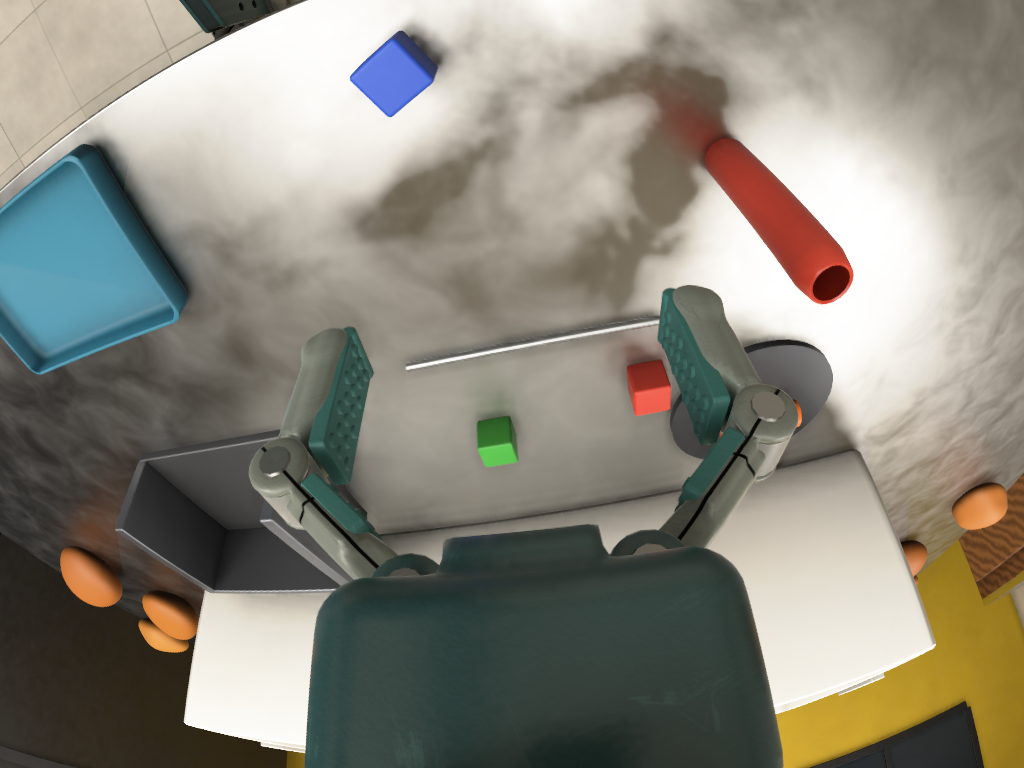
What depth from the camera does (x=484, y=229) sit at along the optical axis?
0.256m

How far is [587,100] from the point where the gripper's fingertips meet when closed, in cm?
14.8

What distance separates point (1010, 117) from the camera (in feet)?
0.606

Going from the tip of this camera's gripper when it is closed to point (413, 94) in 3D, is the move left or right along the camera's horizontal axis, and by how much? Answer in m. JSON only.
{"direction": "left", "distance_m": 0.038}

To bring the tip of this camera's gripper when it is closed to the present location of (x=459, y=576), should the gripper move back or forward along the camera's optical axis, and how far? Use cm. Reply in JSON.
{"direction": "back", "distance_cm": 5.8}

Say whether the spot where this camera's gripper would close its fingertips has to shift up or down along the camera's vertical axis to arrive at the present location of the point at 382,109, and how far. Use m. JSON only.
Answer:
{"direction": "up", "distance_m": 0.096}

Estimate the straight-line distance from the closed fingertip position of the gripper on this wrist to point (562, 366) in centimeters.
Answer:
21.8

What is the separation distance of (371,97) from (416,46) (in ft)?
0.102

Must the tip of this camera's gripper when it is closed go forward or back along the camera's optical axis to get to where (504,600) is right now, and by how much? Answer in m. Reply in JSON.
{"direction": "back", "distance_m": 0.063}

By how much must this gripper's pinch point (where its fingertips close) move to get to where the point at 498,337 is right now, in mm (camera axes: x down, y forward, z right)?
(-15, 193, -8)

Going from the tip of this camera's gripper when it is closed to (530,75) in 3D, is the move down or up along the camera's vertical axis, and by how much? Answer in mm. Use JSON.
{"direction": "up", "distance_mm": 121}

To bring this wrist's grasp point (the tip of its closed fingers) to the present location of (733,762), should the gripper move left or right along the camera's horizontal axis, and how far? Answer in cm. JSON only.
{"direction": "right", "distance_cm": 2.3}

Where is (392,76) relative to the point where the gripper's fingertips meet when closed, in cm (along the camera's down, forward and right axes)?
(-10.6, 5.2, -4.6)

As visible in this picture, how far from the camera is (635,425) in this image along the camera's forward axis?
388mm

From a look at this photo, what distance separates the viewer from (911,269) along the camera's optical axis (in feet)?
0.918

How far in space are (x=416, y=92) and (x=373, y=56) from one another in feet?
0.075

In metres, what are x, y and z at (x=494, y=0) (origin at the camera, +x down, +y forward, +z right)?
(-0.157, 0.171, -0.007)

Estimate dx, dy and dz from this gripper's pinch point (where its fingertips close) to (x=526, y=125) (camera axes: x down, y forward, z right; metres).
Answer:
(-0.105, 0.096, 0.007)

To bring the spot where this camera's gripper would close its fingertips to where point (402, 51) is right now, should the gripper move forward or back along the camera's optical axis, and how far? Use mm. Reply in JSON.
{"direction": "forward", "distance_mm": 45}

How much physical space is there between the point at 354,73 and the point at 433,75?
0.031 meters
